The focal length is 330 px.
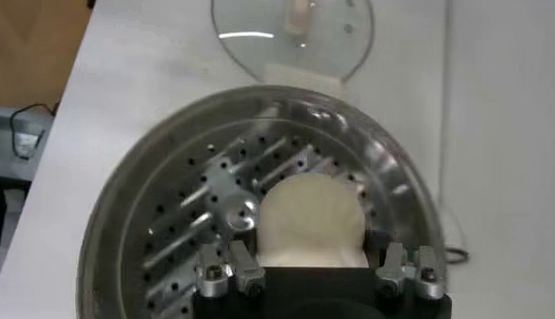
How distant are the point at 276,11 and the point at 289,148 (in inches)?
12.35

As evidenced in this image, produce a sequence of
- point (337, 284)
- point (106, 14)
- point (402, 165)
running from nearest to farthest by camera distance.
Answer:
point (337, 284), point (402, 165), point (106, 14)

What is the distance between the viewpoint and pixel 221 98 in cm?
28.0

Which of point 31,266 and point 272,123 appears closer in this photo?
point 272,123

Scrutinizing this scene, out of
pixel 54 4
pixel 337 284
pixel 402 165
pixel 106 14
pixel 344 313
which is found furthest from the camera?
pixel 54 4

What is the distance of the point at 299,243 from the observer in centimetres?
20.0

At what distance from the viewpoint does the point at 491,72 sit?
0.58 meters

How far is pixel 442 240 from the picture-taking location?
0.915 ft

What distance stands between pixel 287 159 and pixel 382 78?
0.984ft

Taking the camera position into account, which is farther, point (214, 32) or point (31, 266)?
point (214, 32)

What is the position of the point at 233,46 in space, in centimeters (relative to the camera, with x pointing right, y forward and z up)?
(-7.0, 52.8, 18.3)

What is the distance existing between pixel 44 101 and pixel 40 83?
73 mm

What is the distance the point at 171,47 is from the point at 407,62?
401 mm

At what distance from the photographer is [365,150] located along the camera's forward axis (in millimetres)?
309

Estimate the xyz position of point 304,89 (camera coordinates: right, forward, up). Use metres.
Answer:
(0.026, 0.298, 0.064)

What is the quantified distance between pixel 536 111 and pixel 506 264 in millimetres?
293

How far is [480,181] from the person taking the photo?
21.04 inches

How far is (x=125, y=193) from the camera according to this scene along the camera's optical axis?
27.2 cm

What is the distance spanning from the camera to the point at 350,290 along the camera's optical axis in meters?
0.15

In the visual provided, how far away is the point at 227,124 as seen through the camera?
331mm

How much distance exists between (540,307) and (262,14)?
0.67m

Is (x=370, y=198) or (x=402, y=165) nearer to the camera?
(x=402, y=165)

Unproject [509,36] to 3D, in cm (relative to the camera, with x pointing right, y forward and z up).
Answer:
(45.6, 60.7, 24.2)
